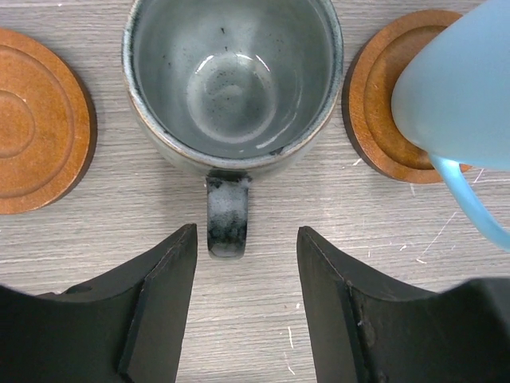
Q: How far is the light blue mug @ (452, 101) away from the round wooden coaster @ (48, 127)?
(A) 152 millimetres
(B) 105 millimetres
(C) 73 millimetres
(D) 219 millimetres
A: D
